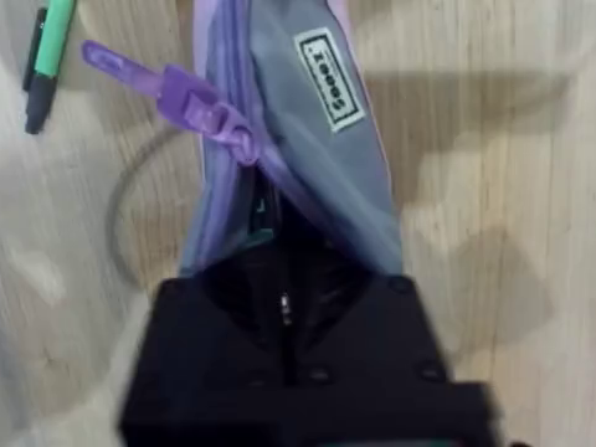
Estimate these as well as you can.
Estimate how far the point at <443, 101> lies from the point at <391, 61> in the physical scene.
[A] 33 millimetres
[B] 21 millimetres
[A]
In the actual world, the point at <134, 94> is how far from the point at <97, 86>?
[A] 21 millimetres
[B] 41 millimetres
[A]
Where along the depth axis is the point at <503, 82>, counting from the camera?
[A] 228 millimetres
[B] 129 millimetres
[A]
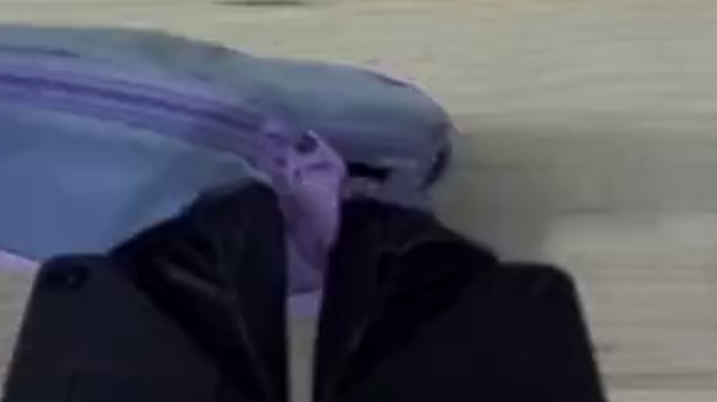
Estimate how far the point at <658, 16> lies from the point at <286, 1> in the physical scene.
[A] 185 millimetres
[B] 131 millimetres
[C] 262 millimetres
[B]
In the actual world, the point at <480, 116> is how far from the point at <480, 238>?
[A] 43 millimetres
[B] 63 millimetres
[A]
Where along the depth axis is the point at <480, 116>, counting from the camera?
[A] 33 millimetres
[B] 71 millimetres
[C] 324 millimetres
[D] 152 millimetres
[C]
